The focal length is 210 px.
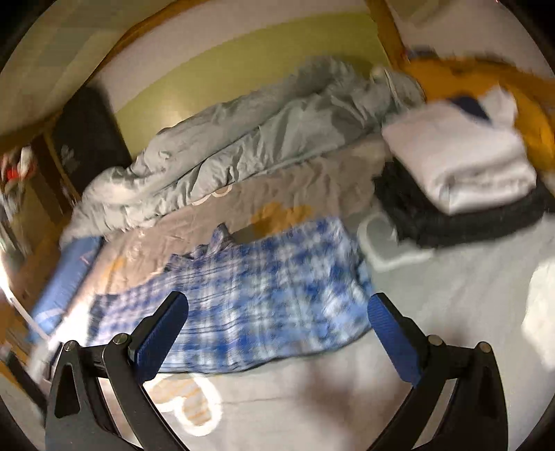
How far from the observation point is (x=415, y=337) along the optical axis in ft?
0.208

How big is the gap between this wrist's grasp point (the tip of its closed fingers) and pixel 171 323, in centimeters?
6.7

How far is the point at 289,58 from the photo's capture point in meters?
0.733

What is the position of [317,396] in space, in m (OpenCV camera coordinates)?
(0.041, 0.161, 0.160)

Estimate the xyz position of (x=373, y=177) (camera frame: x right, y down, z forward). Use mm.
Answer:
(178, -98, 352)

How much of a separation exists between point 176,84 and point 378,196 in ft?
3.294

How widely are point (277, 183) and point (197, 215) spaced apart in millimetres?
251

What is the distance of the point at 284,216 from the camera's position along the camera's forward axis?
1.409 feet

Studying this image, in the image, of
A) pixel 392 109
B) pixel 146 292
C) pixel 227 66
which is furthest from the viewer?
pixel 227 66

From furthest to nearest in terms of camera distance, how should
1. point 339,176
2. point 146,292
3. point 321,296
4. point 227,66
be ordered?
point 227,66 → point 339,176 → point 146,292 → point 321,296

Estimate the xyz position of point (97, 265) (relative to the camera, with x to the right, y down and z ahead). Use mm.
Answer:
(-748, 143, 660)

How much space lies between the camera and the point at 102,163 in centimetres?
85.5

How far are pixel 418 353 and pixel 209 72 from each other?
3.594 ft

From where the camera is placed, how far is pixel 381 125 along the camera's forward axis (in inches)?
24.12

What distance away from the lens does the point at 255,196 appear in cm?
54.1

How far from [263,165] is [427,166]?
1.595 ft

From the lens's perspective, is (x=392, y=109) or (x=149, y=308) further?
(x=392, y=109)

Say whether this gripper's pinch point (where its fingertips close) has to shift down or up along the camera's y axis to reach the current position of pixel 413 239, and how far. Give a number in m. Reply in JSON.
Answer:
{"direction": "up", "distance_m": 0.026}

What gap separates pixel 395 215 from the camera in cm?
25.9

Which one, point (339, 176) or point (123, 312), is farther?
point (339, 176)

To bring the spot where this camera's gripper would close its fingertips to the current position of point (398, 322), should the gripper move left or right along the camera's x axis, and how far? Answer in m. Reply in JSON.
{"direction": "right", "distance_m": 0.051}

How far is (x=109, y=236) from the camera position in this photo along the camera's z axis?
2.619ft

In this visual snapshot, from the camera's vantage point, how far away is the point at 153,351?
67 mm

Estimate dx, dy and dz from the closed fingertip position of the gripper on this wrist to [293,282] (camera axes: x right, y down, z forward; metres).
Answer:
(0.020, 0.024, 0.122)

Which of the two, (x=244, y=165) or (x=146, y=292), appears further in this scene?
(x=244, y=165)

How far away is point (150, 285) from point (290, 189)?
385 mm

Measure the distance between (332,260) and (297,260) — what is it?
0.184 ft
